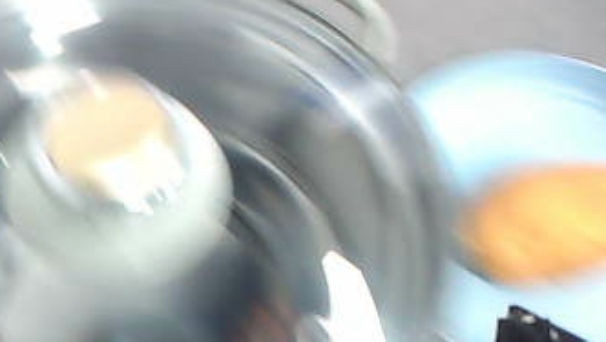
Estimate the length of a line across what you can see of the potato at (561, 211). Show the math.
True span ~ 6.0 cm
Endpoints: (556, 163), (569, 281)
Span in pixels = sqrt((569 - 556)**2 + (281 - 163)**2) = 119 px
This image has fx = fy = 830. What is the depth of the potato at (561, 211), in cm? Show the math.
Depth = focal length * true span / span in pixels = 830 * 6.0 / 119 = 41.8 cm
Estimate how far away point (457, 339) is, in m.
0.41
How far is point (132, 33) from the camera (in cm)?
35.8
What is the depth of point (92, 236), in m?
0.26
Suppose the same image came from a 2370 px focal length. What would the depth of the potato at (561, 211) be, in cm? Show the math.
Depth = focal length * true span / span in pixels = 2370 * 6.0 / 119 = 119.5 cm
